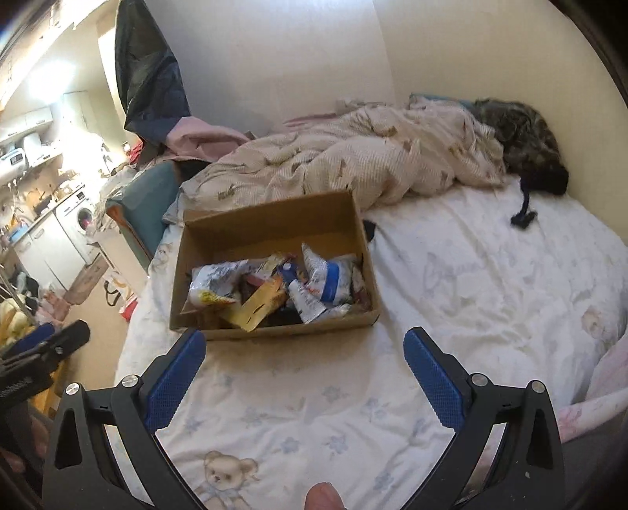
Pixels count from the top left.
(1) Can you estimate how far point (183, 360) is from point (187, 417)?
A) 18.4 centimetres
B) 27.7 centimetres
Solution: B
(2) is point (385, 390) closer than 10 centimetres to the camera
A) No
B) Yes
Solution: A
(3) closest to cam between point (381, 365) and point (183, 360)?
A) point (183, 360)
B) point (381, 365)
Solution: A
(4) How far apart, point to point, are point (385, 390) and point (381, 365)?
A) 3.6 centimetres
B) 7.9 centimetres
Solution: A
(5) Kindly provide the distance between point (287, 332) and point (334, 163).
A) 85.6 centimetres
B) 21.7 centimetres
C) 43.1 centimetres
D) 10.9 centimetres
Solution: C
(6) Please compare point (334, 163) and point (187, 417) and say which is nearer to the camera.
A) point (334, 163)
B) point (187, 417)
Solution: B
